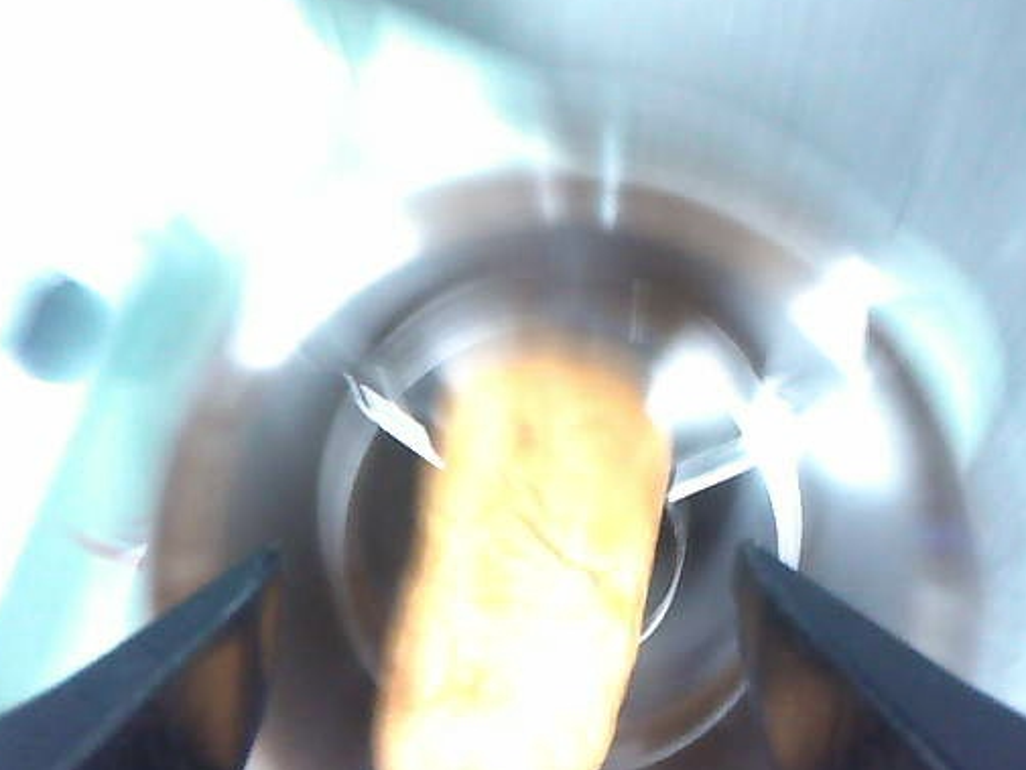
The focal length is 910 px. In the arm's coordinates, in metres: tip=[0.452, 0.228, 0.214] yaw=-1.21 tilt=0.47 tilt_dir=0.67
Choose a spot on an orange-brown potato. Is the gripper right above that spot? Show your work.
Orange-brown potato: at (523, 573)
Going straight down, the gripper lands at: (546, 538)
Error right in the picture ≈ -0.003 m
Error up in the picture ≈ -0.006 m
Picture right, in the arm's axes = (cos(yaw), sin(yaw)) = (cos(-1.21), sin(-1.21)) = (0.353, -0.936)
Picture up, in the arm's axes = (-sin(yaw), cos(yaw)) = (0.936, 0.353)
Move = error right * picture right + error up * picture up = -0.003 * (0.353, -0.936) + (-0.006) * (0.936, 0.353) = (-0.007, 0.001) m
New position = tip + move = (0.452, 0.228) + (-0.007, 0.001) = (0.445, 0.229) m
Distance to move = sqrt((-0.007)^2 + 0.001^2) = 0.007 m
Lined up (within 0.02 m)? 0.007 < 0.02, so yes
